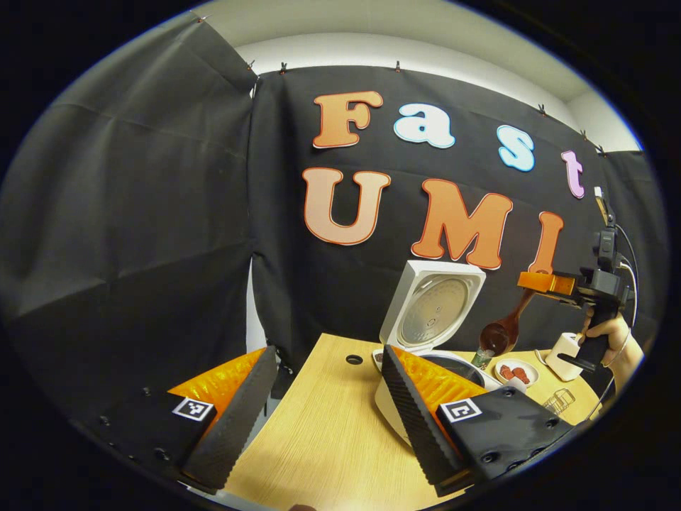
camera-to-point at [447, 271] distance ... 40.6 cm
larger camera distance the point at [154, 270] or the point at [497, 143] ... The point at [497, 143]
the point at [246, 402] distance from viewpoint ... 8.0 cm
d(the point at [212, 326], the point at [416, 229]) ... 83.2 cm
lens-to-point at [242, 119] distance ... 74.4 cm
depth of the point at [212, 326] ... 68.4 cm
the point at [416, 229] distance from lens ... 77.0 cm
